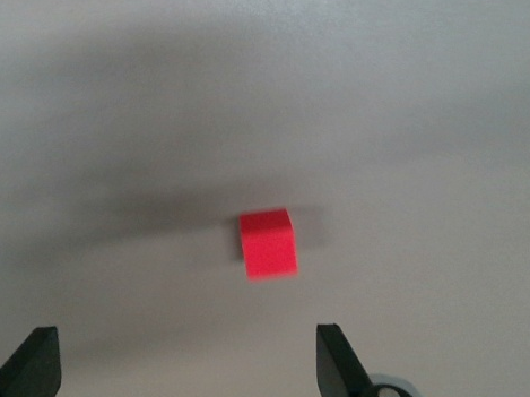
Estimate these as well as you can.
**Question:** would the red cube be more than 6 centimetres across
Yes or no?
**Answer:** no

**Question:** Along the viewing direction, how far away is the red cube (cm)?
**Answer:** 29.8 centimetres

